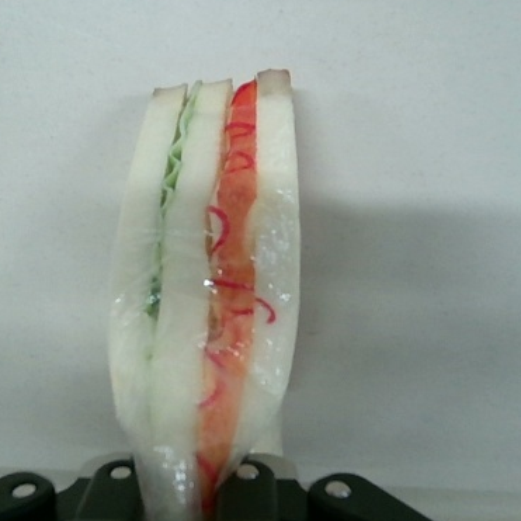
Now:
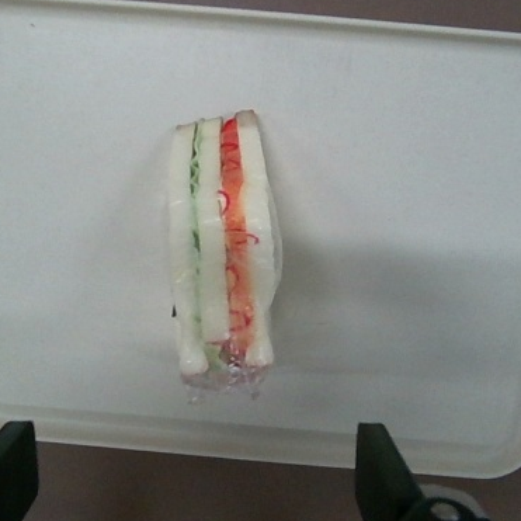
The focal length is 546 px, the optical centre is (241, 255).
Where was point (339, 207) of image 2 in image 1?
[336, 155]
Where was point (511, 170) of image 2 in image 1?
out of view
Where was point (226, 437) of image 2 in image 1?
hidden
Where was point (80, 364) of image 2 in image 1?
out of view
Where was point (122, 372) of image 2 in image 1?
[27, 411]
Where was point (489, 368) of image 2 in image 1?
out of view
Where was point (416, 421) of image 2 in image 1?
[453, 464]
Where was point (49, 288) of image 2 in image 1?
out of view
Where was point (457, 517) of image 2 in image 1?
on the gripper
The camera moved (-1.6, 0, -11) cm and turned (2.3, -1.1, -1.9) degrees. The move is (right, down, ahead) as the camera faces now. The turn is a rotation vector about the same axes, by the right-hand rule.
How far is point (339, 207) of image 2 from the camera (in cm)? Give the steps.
In image 1: (336, 155)
Lens distortion: small
Corrected for the turn = (336, 155) rotated by (-2.3, 1.1, 1.9) degrees = (349, 181)
Parallax in y = 181 - 207 = -26 px
Pixels from centre = 181 - 255 = -74 px
Depth = (focal length * move down - pixels from centre * move ahead) / parallax = (546 * 0 - (-74) * (-11)) / (-26) = (0 - 814) / (-26) = -814 / (-26) = 31.3 cm
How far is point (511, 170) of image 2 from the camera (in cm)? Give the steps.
In image 1: out of view, so can't triangulate
Estimated depth ~ 30.9 cm
